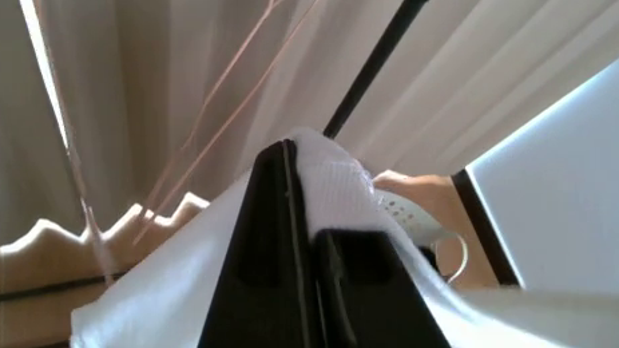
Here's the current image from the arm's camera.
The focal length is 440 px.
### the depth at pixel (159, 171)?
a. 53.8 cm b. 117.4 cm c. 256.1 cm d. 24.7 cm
b

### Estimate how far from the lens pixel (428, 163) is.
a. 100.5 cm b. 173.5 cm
b

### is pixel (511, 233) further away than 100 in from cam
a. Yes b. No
b

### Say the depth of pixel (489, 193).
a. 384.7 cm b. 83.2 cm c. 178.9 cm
c

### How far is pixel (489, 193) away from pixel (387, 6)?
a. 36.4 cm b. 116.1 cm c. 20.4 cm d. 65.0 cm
b

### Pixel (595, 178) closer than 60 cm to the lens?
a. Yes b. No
b

